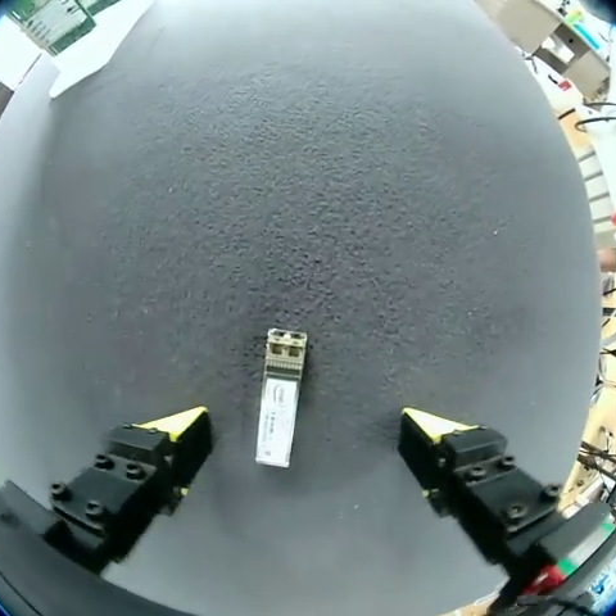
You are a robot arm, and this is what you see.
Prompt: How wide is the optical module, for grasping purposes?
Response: 1.3 cm

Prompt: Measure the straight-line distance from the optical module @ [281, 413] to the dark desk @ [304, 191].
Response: 8.7 cm

